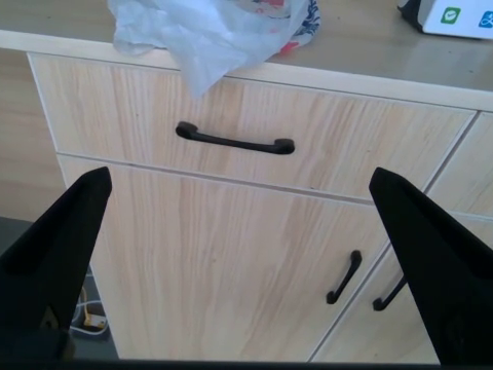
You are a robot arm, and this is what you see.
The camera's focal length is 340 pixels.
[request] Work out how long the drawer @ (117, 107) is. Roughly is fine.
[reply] It's 43 cm long.
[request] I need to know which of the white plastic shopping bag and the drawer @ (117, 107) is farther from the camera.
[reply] I'd go with the drawer.
